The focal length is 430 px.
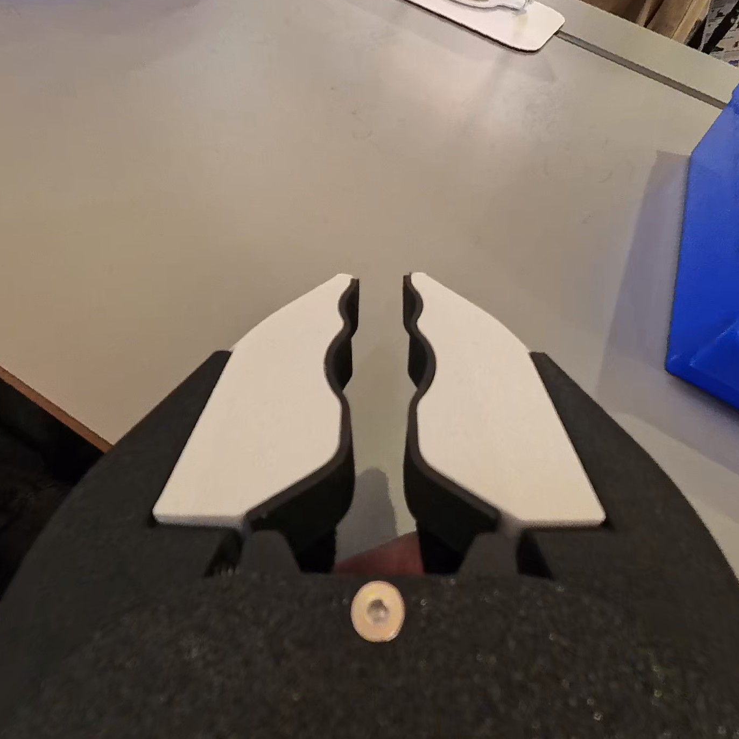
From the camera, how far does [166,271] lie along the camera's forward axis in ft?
0.636

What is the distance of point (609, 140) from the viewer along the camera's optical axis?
0.335 m

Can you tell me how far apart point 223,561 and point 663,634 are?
5.6cm

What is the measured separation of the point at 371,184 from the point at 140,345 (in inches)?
6.17

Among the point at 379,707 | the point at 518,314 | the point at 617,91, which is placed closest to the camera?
the point at 379,707

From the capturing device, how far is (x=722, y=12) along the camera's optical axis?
155.7 centimetres

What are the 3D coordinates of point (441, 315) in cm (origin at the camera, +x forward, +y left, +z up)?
(10.4, -1.8, 1.4)

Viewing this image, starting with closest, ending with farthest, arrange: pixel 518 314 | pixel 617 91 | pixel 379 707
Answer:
pixel 379 707, pixel 518 314, pixel 617 91

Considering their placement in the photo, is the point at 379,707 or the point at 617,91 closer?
the point at 379,707

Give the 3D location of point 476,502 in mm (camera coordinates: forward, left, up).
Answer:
(68, -16, -19)

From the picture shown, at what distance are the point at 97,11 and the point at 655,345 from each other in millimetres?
434

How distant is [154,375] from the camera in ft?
0.559

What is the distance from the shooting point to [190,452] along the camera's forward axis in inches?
2.97

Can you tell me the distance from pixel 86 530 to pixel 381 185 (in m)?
0.234

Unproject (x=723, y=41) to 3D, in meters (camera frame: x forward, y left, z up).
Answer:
(1.626, -1.513, 1.405)

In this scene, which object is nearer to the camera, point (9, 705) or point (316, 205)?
point (9, 705)

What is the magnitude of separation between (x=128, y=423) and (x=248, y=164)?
15.8 centimetres

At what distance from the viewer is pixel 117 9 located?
294 mm

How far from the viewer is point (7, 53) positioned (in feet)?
0.807

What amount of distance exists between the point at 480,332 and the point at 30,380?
16.0 cm

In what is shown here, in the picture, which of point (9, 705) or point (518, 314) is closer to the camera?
point (9, 705)

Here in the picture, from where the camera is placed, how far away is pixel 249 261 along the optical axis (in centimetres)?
20.5

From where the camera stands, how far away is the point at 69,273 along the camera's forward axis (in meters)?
0.185
